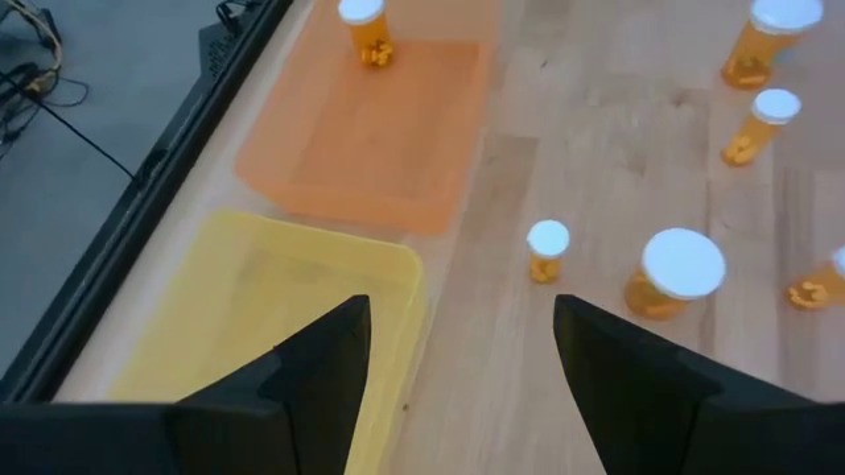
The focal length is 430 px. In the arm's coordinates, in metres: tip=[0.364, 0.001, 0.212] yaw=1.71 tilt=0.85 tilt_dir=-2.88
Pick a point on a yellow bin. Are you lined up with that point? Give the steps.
Yellow bin: pixel (268, 272)
Spot straight below the gripper: (485, 414)
Offset right in the picture ~ -0.183 m
Offset up in the picture ~ 0.121 m
Picture right, in the arm's axes = (cos(yaw), sin(yaw)) = (cos(1.71), sin(1.71)) = (-0.139, 0.990)
Picture up, in the arm's axes = (-sin(yaw), cos(yaw)) = (-0.990, -0.139)
Move = offset right * picture right + offset up * picture up = -0.183 * (-0.139, 0.990) + 0.121 * (-0.990, -0.139) = (-0.094, -0.198) m
Goal = tip + move = (0.364, 0.001) + (-0.094, -0.198) = (0.270, -0.197) m
Length of the move = sqrt((-0.094)**2 + (-0.198)**2) = 0.219 m
Lined up (within 0.02 m)? 0.219 >= 0.02, so no
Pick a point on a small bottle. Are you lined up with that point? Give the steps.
Small bottle: pixel (775, 106)
Spot straight below the gripper: (485, 414)
Offset right in the picture ~ 0.217 m
Offset up in the picture ~ 0.190 m
Picture right, in the arm's axes = (cos(yaw), sin(yaw)) = (cos(1.71), sin(1.71)) = (-0.139, 0.990)
Picture up, in the arm's axes = (-sin(yaw), cos(yaw)) = (-0.990, -0.139)
Move = offset right * picture right + offset up * picture up = 0.217 * (-0.139, 0.990) + 0.190 * (-0.990, -0.139) = (-0.218, 0.188) m
Goal = tip + move = (0.364, 0.001) + (-0.218, 0.188) = (0.146, 0.189) m
Length of the move = sqrt((-0.218)**2 + 0.188**2) = 0.288 m
Lined up (within 0.02 m)? 0.288 >= 0.02, so no
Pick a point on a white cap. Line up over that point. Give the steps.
White cap: pixel (684, 269)
Spot straight below the gripper: (485, 414)
Offset right in the picture ~ 0.125 m
Offset up in the picture ~ 0.071 m
Picture right, in the arm's axes = (cos(yaw), sin(yaw)) = (cos(1.71), sin(1.71)) = (-0.139, 0.990)
Picture up, in the arm's axes = (-sin(yaw), cos(yaw)) = (-0.990, -0.139)
Move = offset right * picture right + offset up * picture up = 0.125 * (-0.139, 0.990) + 0.071 * (-0.990, -0.139) = (-0.088, 0.114) m
Goal = tip + move = (0.364, 0.001) + (-0.088, 0.114) = (0.276, 0.115) m
Length of the move = sqrt((-0.088)**2 + 0.114**2) = 0.144 m
Lined up before the move (within 0.02 m)? 0.144 >= 0.02, so no
